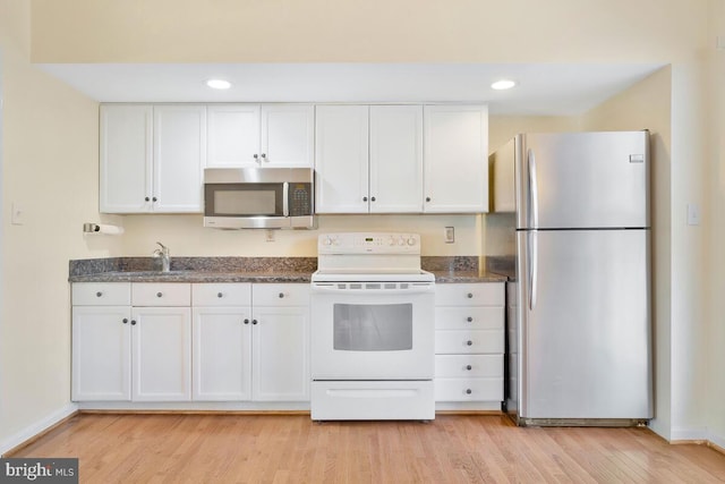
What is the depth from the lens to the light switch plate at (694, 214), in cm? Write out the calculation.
Edges: (693, 203), (693, 225)
Real size across the view ≈ 12.4 cm
Size in the image = 225 - 203 = 22 px
Focal length ≈ 440 px
Distance = focal length * real size / size in the image = 440 * 12.4 / 22 = 248.0 cm
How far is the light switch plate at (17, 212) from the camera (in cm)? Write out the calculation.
Edges: (17, 203), (17, 225)
Real size across the view ≈ 12.0 cm
Size in the image = 225 - 203 = 22 px
Distance = focal length * real size / size in the image = 440 * 12.0 / 22 = 240.0 cm
